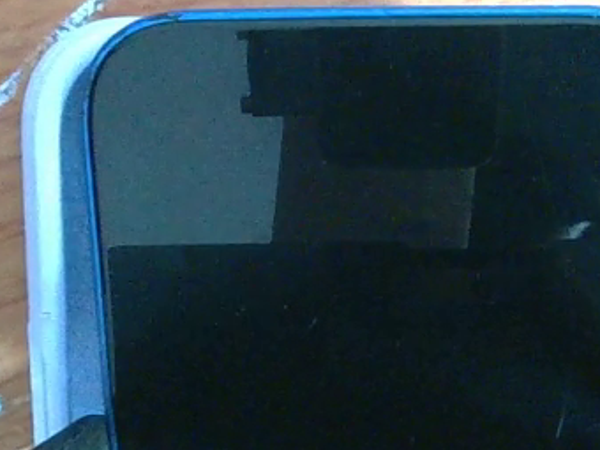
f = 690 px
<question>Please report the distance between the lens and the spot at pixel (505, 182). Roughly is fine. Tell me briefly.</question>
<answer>The camera is 8 cm from the spot at pixel (505, 182).</answer>
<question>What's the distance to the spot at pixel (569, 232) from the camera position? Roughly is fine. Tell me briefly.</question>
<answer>The spot at pixel (569, 232) sits about 8 cm away.</answer>
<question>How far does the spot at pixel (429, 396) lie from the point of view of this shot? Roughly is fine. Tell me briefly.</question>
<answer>Somewhere near 9 cm.</answer>
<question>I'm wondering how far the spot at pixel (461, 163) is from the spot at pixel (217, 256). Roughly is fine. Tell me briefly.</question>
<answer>That's roughly 3 cm.</answer>
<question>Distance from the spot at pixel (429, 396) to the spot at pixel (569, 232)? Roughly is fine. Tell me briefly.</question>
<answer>Straight line: 3 cm.</answer>
